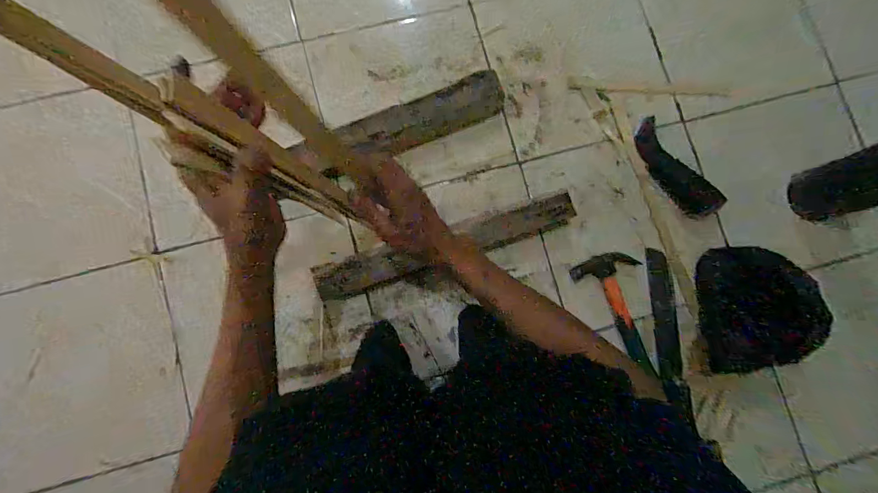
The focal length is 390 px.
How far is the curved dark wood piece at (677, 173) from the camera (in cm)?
64.3
